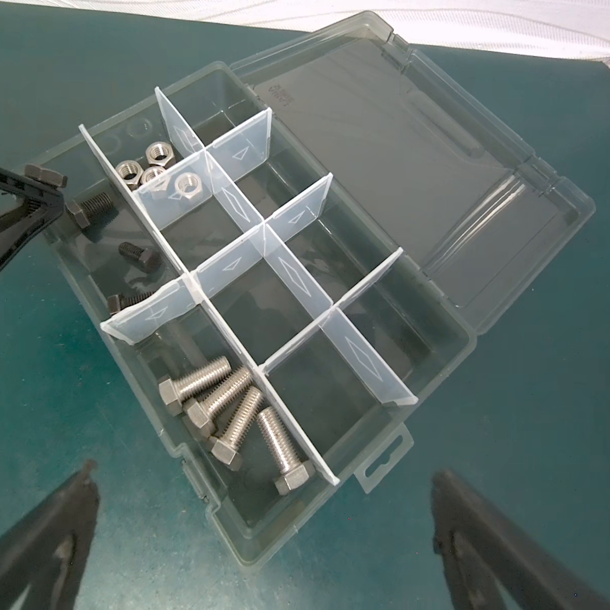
<question>Would rotating the camera to the left push the thin screw seen at (141, 255) further from the centre of view?</question>
<answer>no</answer>
<question>Would panning the wrist camera slightly left bring the thin screw seen at (141, 255) nearer the image centre?</question>
<answer>yes</answer>
